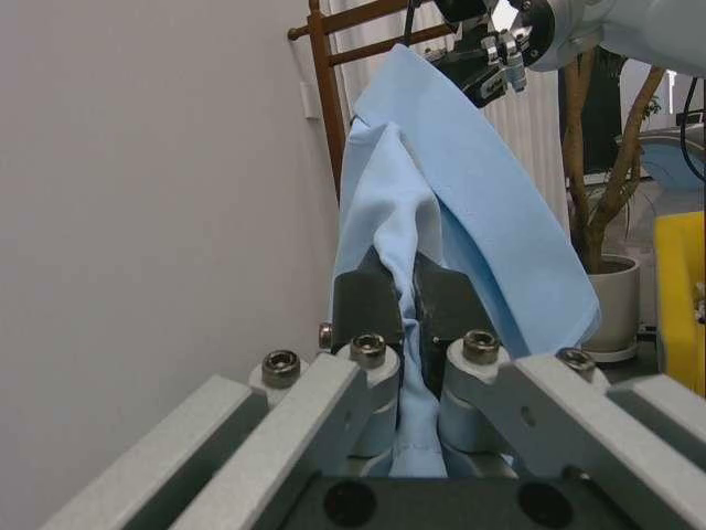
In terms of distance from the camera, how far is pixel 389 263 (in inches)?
6.25

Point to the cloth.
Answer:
(474,199)

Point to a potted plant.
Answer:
(601,221)
